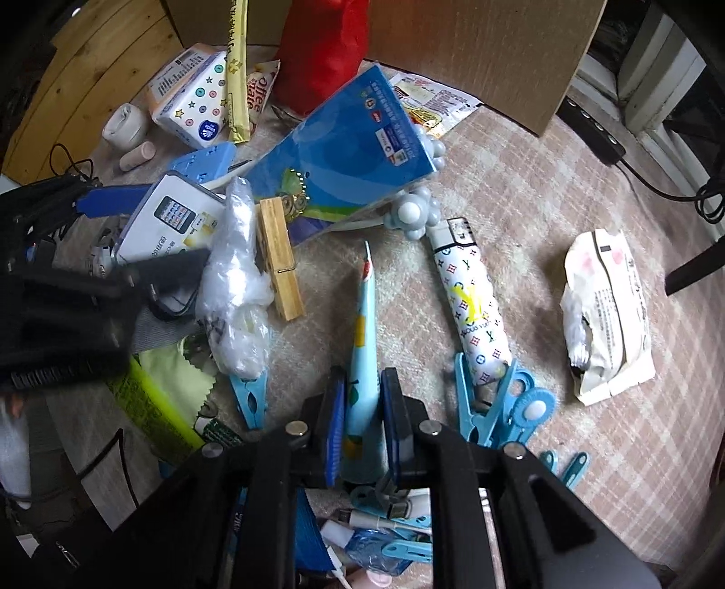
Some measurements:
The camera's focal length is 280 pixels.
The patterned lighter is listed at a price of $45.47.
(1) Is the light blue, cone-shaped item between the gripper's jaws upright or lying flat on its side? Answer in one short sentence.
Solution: It is upright, with its narrow tip pointing away from the gripper.
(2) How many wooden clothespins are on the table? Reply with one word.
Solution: One
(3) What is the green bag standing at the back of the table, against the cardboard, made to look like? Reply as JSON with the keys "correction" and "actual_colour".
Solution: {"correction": "The bag at the back by the cardboard is not green.", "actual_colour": "red"}
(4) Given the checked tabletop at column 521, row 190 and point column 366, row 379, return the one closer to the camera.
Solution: point column 366, row 379
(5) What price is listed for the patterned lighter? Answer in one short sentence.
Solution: The patterned lighter is listed at $45.47.
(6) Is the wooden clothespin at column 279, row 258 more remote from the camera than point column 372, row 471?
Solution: yep
